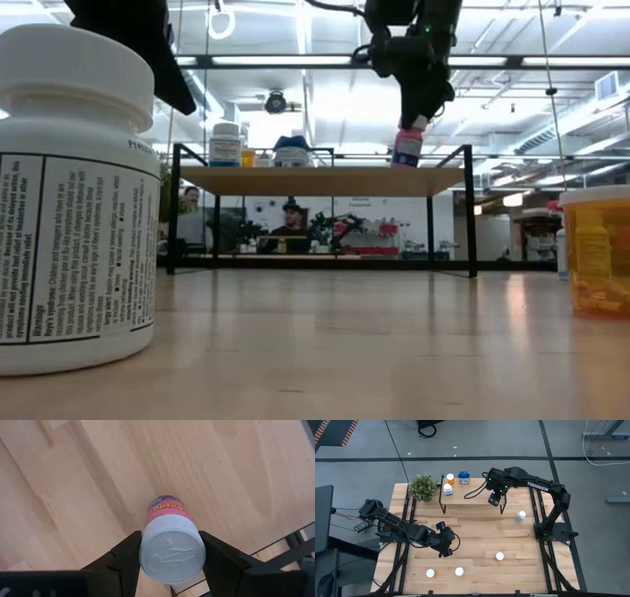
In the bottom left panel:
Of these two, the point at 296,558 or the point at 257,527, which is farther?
the point at 257,527

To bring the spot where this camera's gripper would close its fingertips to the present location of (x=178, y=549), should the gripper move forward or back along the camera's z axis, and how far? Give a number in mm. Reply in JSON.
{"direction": "back", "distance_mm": 24}

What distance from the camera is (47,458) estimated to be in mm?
301

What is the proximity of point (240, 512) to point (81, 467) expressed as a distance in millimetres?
282

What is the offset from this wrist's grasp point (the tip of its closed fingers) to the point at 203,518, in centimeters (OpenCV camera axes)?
(3.8, -0.9, 5.9)

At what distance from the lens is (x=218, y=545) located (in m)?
0.081

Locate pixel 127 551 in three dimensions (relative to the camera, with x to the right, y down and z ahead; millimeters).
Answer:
(-13, 19, 74)

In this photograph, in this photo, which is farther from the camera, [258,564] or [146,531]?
[146,531]

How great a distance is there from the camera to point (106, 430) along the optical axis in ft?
0.524

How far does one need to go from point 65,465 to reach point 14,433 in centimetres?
10.9

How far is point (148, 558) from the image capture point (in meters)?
0.086

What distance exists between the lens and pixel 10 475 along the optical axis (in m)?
0.302

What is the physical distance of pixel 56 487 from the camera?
1.003 feet

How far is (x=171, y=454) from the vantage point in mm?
163

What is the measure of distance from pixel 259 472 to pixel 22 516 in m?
0.399

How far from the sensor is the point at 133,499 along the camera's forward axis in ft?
0.543

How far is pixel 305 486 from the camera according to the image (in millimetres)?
167

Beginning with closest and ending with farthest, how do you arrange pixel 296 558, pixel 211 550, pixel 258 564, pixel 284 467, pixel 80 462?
pixel 258 564
pixel 211 550
pixel 296 558
pixel 284 467
pixel 80 462

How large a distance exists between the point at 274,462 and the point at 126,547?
176 mm

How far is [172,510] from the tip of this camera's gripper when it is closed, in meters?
0.018

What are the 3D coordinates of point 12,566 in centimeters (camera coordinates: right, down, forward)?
(-28.6, 11.1, 31.5)

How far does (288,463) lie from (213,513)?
0.094 metres

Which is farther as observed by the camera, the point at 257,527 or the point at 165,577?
the point at 257,527

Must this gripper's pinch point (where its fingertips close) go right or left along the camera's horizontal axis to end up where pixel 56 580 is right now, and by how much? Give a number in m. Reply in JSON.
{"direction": "left", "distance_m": 0.033}

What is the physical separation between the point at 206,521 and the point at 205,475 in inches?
1.88

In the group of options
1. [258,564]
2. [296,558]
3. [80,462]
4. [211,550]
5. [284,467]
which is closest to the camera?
[258,564]

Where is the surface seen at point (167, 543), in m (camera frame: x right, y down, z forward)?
(0.006, 0.018, 0.085)
